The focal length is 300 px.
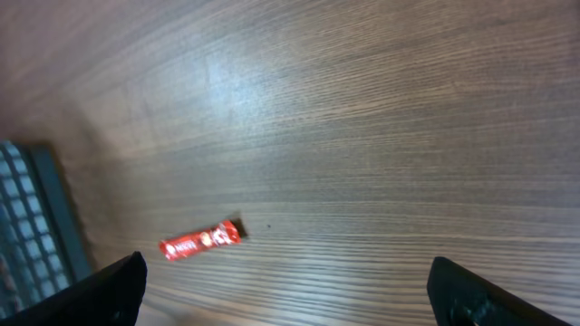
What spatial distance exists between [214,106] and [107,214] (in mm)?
303

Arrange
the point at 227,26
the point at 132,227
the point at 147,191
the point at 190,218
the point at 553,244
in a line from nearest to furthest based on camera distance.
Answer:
the point at 553,244 < the point at 227,26 < the point at 190,218 < the point at 147,191 < the point at 132,227

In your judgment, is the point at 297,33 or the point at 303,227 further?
the point at 303,227

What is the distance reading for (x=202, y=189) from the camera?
0.385 meters

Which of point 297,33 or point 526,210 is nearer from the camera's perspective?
point 526,210

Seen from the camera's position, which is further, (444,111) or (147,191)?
(147,191)

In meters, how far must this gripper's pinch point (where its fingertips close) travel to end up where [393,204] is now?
0.210

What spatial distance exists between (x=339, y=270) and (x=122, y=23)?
419 mm

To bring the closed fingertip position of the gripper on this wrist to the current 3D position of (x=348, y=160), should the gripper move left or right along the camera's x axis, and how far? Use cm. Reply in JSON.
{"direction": "right", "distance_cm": 6.0}

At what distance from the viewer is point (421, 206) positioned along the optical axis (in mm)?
267

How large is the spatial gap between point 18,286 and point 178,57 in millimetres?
437

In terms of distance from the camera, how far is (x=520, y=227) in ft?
0.775

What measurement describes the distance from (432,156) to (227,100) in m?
0.223

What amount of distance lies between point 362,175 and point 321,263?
0.114 m

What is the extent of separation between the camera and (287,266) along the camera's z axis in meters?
0.348

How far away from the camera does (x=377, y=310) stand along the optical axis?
0.307m

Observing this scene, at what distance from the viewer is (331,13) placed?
0.271 meters

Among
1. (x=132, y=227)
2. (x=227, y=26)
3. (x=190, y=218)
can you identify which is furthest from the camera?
(x=132, y=227)

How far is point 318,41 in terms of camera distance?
0.922 feet

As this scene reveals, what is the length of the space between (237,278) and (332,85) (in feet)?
0.897

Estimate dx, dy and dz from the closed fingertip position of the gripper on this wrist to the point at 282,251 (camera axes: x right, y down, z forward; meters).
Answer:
(-0.006, 0.070, 0.252)

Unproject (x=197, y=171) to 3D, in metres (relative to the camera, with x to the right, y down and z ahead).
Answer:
(-0.118, 0.012, 0.383)

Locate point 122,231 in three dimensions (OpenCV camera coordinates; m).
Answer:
(-0.272, 0.115, 0.484)

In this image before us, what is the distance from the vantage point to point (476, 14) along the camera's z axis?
22.3 cm

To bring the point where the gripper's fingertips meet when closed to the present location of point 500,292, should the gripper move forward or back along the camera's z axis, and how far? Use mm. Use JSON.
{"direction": "back", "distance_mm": 25}

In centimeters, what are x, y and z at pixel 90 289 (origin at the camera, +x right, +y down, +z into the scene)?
(-4.7, 3.0, 6.9)

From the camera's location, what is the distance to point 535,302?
24.2 cm
